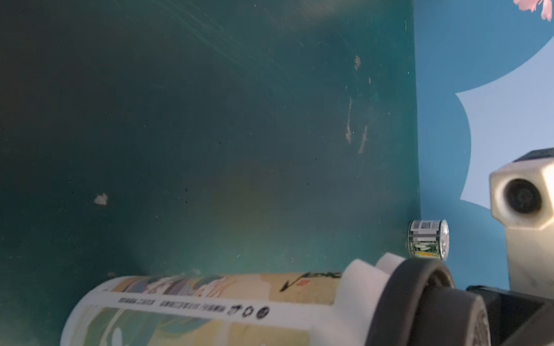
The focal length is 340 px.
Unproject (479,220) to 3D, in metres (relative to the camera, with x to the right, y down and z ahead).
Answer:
(0.382, 0.083, 0.565)

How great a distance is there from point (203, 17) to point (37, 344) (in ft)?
0.628

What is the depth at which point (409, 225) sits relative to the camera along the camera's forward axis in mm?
545

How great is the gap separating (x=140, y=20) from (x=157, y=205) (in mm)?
97

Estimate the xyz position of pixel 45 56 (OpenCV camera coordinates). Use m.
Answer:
(-0.099, -0.047, 0.180)

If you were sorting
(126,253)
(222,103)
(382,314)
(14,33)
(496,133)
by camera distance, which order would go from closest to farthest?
(382,314), (14,33), (126,253), (222,103), (496,133)

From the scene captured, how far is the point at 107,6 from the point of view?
20.1 centimetres

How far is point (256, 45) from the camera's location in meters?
0.280

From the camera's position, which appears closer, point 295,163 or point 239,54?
point 239,54

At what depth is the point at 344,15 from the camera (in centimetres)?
38.8

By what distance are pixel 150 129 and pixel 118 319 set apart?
0.101 metres

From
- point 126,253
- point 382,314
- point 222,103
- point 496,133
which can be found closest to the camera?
point 382,314

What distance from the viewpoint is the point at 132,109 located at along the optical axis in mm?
207

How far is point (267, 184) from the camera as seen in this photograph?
0.284 metres

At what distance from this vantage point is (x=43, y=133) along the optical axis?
0.178 meters

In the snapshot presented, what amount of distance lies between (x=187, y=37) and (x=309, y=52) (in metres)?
0.134

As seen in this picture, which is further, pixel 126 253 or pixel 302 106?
pixel 302 106

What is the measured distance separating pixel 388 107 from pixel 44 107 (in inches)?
16.13

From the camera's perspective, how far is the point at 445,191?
603 millimetres

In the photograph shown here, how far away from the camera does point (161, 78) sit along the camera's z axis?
8.67 inches

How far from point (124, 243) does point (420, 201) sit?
561 mm

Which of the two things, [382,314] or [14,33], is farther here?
[14,33]

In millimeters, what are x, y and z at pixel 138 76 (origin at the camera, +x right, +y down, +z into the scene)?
(-72, -49, 210)
